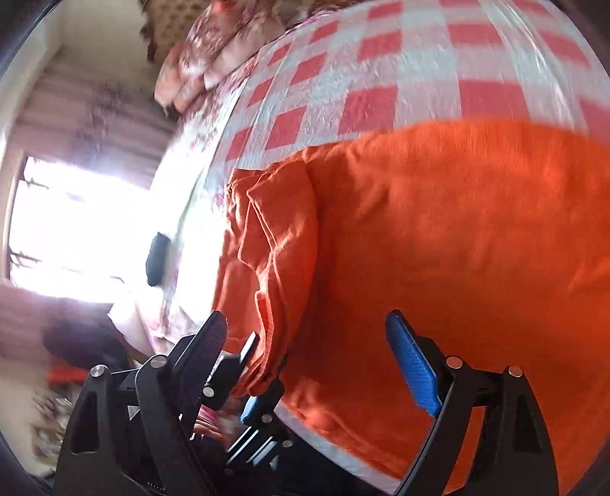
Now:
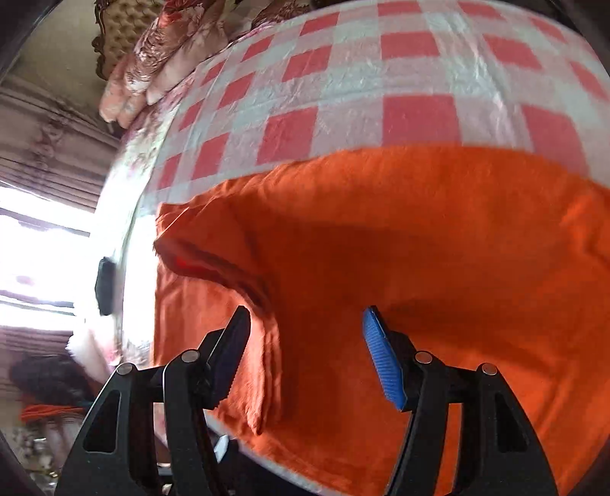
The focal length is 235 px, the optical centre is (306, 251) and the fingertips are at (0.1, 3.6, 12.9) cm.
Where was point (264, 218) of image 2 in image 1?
[349, 180]
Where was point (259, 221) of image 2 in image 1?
[343, 184]
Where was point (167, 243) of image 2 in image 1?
[240, 208]
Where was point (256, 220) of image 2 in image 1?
[340, 183]
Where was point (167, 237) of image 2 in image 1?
[241, 201]
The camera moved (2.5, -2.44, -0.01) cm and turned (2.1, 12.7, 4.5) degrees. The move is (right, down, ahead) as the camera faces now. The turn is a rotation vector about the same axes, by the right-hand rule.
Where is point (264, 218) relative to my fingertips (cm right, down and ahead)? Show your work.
In image 1: (349, 180)
Lens distortion: too large to triangulate
Depth by eye ~ 17.4 cm
Right of the camera = (x - centre x) * depth / focal length = (264 - 306) * 17.4 / 235 = -3.1 cm
Down from the camera = (y - centre y) * depth / focal length = (218 - 251) * 17.4 / 235 = -2.4 cm
From the fingertips = (right, down, depth) - fingertips = (-3.1, -2.4, 17.4) - (0.1, 3.6, 12.9) = (-3.2, -6.0, 4.5) cm
Between the fingers? no
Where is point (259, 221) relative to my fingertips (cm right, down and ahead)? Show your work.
In image 1: (343, 184)
Lens distortion: too large to triangulate
Depth by eye ~ 17.5 cm
Right of the camera = (x - centre x) * depth / focal length = (259 - 306) * 17.5 / 235 = -3.5 cm
Down from the camera = (y - centre y) * depth / focal length = (221 - 251) * 17.5 / 235 = -2.2 cm
From the fingertips = (right, down, depth) - fingertips = (-3.5, -2.2, 17.5) - (0.1, 3.6, 12.9) = (-3.6, -5.8, 4.6) cm
Between the fingers? no
